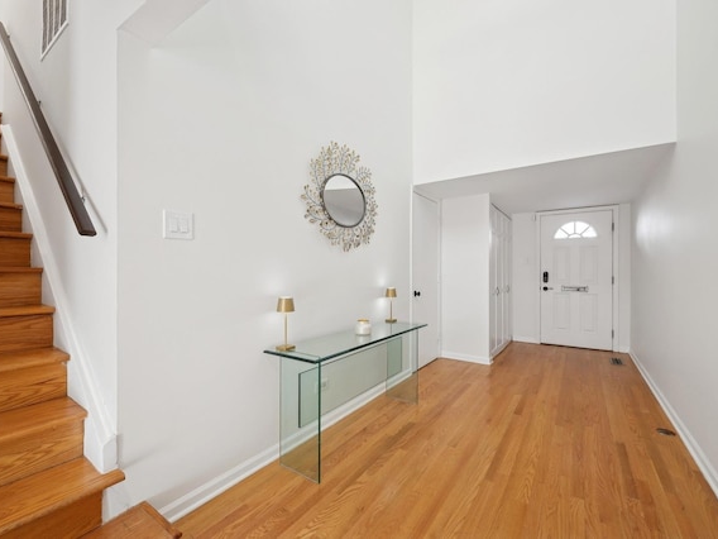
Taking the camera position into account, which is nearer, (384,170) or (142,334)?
(142,334)

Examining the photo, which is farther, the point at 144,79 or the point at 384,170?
the point at 384,170

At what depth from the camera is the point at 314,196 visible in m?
2.49

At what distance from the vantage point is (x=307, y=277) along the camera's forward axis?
245cm

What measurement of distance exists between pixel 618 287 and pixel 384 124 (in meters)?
4.16

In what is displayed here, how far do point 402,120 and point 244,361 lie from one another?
298 centimetres

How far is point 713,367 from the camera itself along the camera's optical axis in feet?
6.04

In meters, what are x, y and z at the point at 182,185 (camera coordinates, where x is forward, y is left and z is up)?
(1.71, 0.88, 0.42)

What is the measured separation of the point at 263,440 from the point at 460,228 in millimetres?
3448

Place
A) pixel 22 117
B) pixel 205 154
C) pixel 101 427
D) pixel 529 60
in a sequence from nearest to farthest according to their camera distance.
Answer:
pixel 101 427, pixel 205 154, pixel 22 117, pixel 529 60

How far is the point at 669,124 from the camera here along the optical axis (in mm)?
2534

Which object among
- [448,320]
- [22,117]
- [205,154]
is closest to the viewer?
[205,154]

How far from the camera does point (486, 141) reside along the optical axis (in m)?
3.34

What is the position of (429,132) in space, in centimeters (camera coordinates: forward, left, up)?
(374, -79, 153)

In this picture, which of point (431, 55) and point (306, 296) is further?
point (431, 55)

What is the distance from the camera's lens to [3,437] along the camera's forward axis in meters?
1.33

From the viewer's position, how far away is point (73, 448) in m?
1.52

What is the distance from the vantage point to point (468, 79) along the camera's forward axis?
11.4 ft

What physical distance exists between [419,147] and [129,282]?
3.20 m

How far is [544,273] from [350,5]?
4.60m

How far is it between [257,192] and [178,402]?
1231 millimetres

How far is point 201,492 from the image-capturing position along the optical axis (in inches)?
69.5

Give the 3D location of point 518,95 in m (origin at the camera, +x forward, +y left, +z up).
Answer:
(3.19, -1.54, 1.67)
